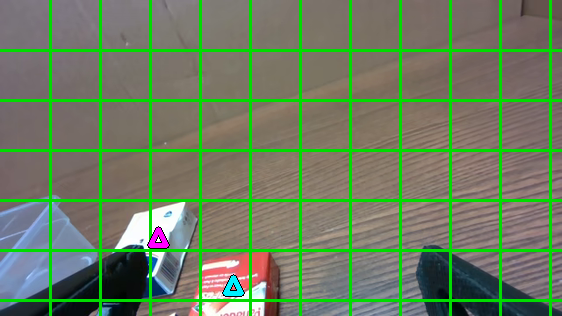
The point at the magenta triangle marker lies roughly 268 millimetres from the fingertips.
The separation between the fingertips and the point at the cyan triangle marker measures 177 millimetres.
